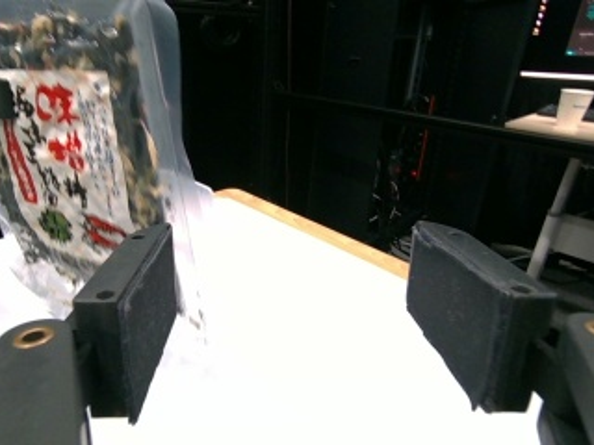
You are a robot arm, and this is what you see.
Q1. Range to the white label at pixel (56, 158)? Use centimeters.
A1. 22.5 centimeters.

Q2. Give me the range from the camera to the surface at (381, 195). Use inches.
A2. 78.2 inches.

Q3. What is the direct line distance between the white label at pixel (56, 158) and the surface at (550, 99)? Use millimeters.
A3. 1755 millimeters.

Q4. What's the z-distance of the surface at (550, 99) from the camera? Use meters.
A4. 1.559 meters.

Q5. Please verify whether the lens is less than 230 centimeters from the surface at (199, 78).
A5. Yep.

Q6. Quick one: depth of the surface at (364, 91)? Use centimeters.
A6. 164.0 centimeters.

